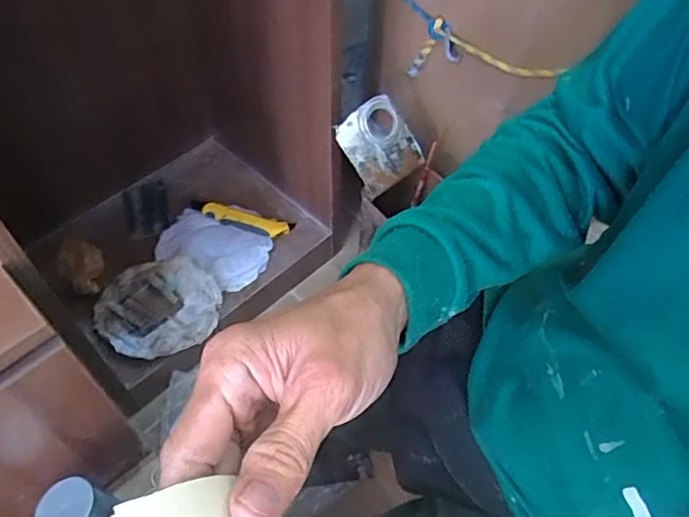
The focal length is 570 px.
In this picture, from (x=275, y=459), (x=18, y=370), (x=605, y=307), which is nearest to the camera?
(x=275, y=459)

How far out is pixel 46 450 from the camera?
0.604 meters

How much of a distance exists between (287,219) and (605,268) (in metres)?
0.693

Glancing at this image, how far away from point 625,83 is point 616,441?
8.31 inches

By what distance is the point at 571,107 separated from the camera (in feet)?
1.210

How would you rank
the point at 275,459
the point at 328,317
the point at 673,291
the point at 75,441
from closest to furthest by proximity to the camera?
the point at 275,459 < the point at 328,317 < the point at 673,291 < the point at 75,441

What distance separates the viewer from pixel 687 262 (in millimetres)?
283

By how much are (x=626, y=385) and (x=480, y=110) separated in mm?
549

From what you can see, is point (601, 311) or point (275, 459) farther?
point (601, 311)

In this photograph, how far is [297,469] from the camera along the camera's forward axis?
0.211m

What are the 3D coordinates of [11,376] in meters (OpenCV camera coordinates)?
(-0.284, 0.100, 0.489)

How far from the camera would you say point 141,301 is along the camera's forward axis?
84.5 cm

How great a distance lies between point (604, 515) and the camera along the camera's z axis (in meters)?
0.339

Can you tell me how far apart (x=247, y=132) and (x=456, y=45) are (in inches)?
19.53

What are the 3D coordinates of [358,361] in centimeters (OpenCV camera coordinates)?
(0.6, 4.2, 23.3)

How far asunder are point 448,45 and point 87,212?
0.640m

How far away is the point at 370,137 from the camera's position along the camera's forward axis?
0.772m

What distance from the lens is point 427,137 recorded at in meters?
0.917

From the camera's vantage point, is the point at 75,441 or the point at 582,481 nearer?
the point at 582,481

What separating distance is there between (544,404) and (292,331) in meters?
0.222

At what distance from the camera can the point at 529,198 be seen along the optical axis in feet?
1.143

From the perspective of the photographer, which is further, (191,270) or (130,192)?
(130,192)

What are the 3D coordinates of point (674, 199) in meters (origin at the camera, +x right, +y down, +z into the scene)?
(0.163, -0.029, 0.284)
